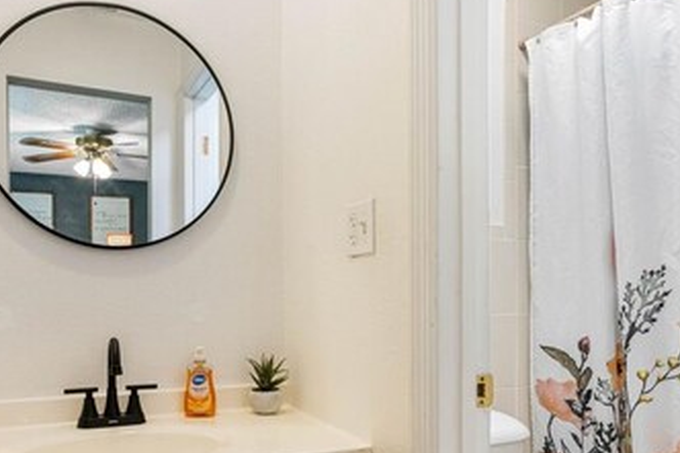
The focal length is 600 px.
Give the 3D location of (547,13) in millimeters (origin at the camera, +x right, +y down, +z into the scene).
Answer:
(672, -681, 2130)

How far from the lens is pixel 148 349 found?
1.52m

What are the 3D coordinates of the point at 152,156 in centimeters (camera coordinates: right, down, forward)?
(-49, -18, 159)

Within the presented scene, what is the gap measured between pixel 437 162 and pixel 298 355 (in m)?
0.74

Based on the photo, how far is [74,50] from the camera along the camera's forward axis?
1553 mm

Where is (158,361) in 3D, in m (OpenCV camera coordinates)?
(-0.48, 0.36, 1.53)

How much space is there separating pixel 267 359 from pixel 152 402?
1.07 ft

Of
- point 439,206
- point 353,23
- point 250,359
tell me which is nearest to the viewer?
point 439,206

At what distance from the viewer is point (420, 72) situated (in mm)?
1082

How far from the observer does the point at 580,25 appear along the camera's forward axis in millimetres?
1981

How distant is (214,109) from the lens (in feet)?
5.48

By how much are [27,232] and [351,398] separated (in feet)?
2.91

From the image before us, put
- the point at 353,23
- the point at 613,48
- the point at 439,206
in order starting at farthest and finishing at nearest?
the point at 613,48, the point at 353,23, the point at 439,206

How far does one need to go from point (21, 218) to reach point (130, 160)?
0.99 feet

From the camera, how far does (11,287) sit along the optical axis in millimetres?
1406

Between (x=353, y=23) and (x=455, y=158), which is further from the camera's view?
(x=353, y=23)

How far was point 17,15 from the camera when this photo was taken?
151 cm

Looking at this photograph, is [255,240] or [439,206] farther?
[255,240]

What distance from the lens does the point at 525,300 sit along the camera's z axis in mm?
2027

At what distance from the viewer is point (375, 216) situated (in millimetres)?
1210

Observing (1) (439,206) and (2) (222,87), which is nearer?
(1) (439,206)

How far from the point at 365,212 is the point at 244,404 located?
688 mm

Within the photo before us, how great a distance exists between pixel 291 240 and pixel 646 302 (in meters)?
1.02
